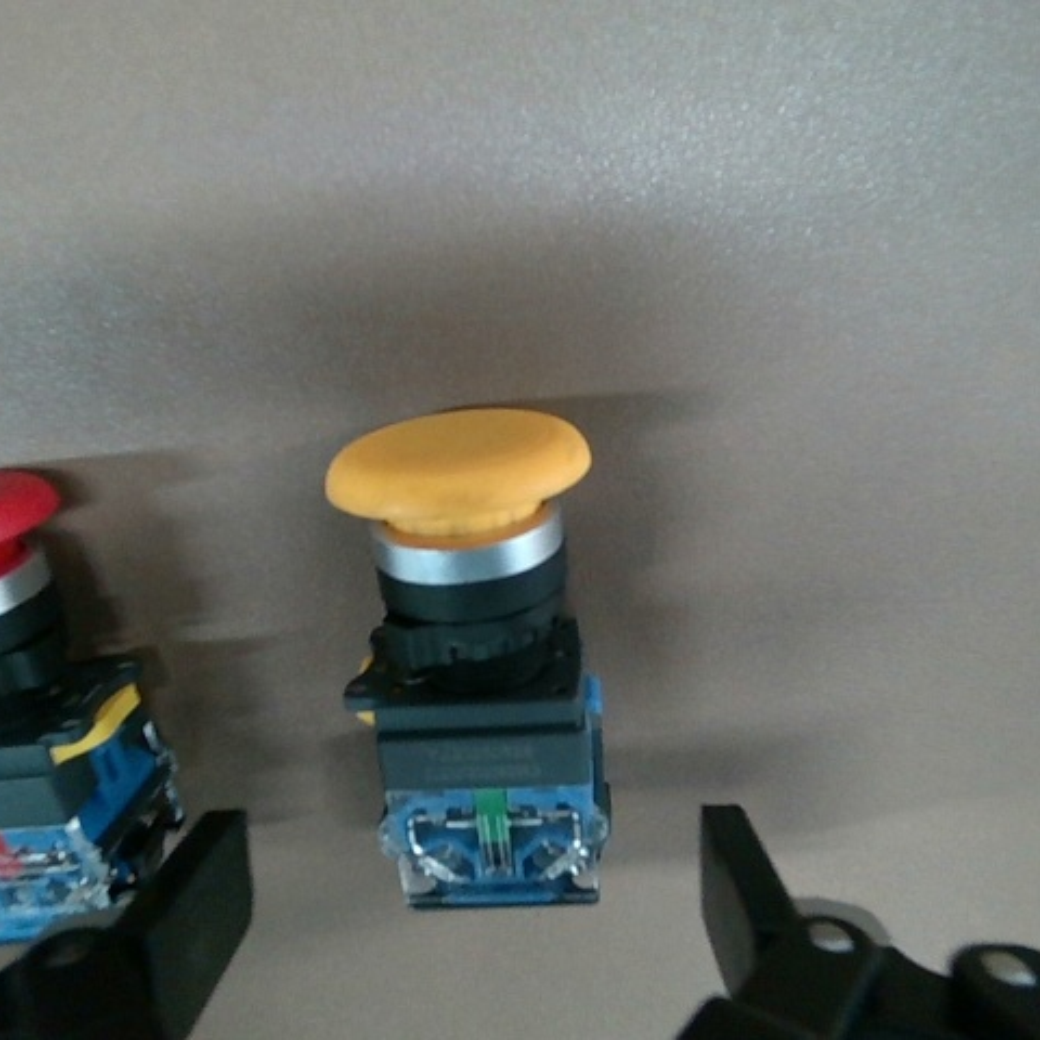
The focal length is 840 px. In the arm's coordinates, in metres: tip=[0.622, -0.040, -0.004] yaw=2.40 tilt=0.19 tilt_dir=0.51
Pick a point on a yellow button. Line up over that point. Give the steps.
Yellow button: pixel (469, 648)
Where the gripper would land: (474, 828)
Offset right in the picture ≈ 0.004 m
Offset up in the picture ≈ 0.049 m
Picture right, in the arm's axes = (cos(yaw), sin(yaw)) = (cos(2.40), sin(2.40)) = (-0.737, 0.675)
Picture up, in the arm's axes = (-sin(yaw), cos(yaw)) = (-0.675, -0.737)
Move = offset right × picture right + offset up × picture up = 0.004 × (-0.737, 0.675) + 0.049 × (-0.675, -0.737) = (-0.036, -0.033) m
Goal = tip + move = (0.622, -0.040) + (-0.036, -0.033) = (0.586, -0.073) m
Length of the move = √((-0.036)² + (-0.033)²) = 0.049 m
Lined up before moving (within 0.02 m)? 0.049 ≥ 0.02, so no
